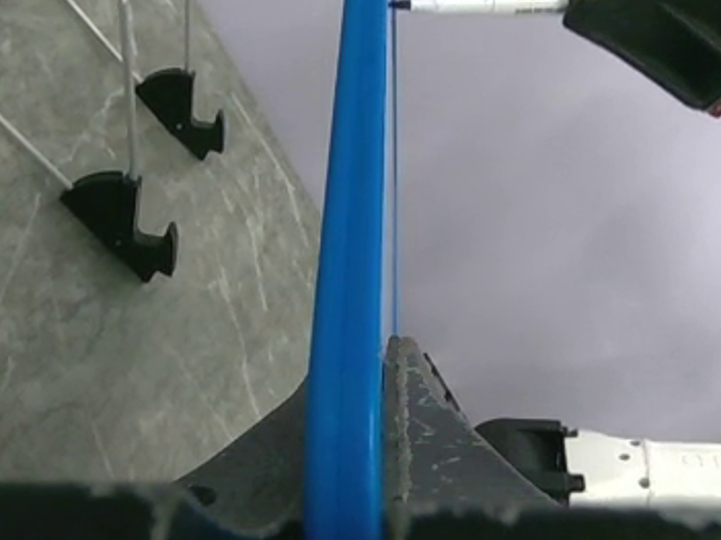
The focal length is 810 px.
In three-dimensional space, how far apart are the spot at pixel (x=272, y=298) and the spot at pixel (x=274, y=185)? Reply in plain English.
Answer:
Looks like 5.4 inches.
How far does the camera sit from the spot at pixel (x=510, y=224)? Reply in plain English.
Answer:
The depth is 30.1 inches.
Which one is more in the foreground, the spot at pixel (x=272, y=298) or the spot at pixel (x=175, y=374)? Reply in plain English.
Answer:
The spot at pixel (x=175, y=374) is closer.
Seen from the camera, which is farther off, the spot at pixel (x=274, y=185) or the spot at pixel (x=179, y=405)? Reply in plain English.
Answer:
The spot at pixel (x=274, y=185), it's more distant.
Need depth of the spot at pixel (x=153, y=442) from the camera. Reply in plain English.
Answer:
It's roughly 17.0 inches from the lens.
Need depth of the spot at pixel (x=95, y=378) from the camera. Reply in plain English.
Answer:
Looks like 16.4 inches.
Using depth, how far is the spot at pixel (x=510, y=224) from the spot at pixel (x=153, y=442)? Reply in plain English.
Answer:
Somewhere around 17.3 inches.
